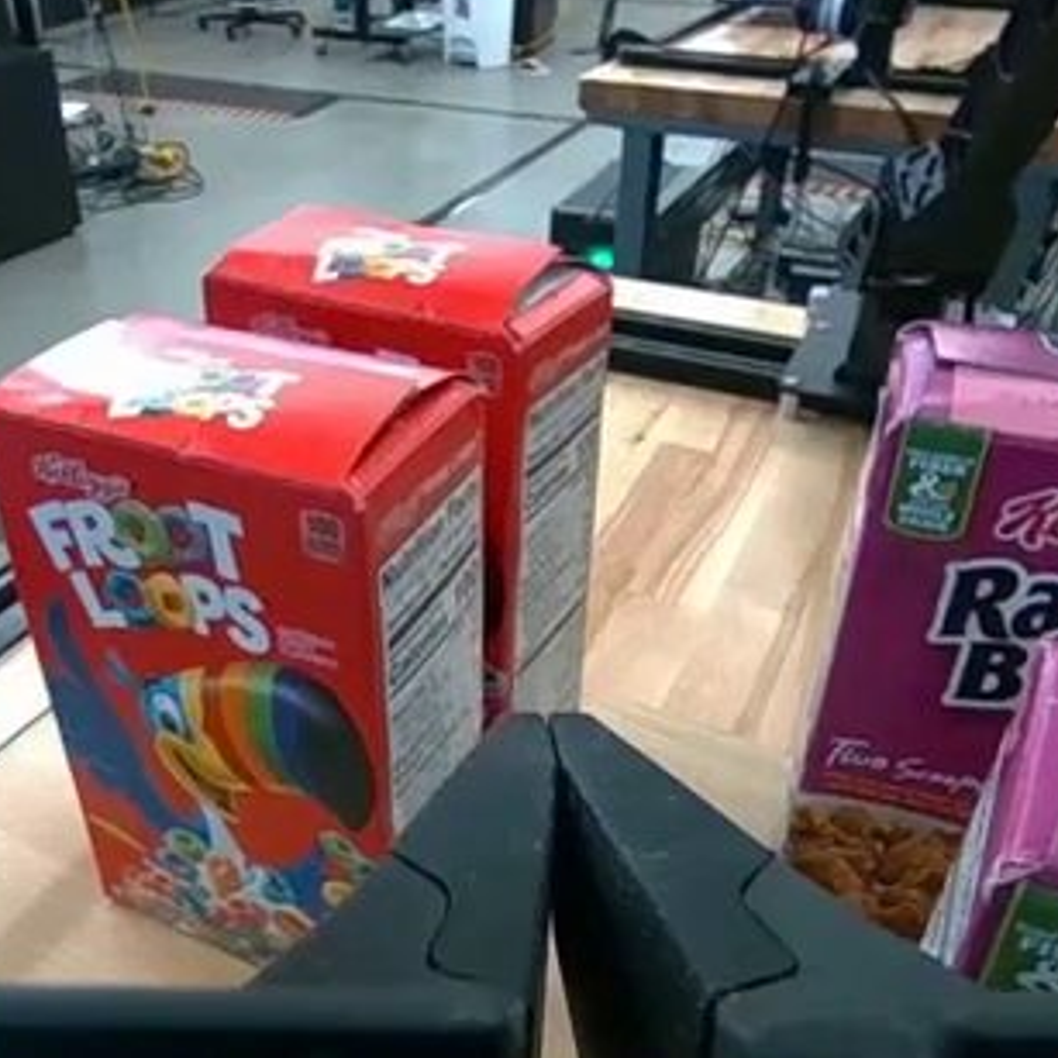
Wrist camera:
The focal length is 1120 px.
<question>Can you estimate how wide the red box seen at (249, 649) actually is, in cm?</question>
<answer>8.1 cm.</answer>
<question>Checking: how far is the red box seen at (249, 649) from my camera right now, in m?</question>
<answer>0.178 m.</answer>
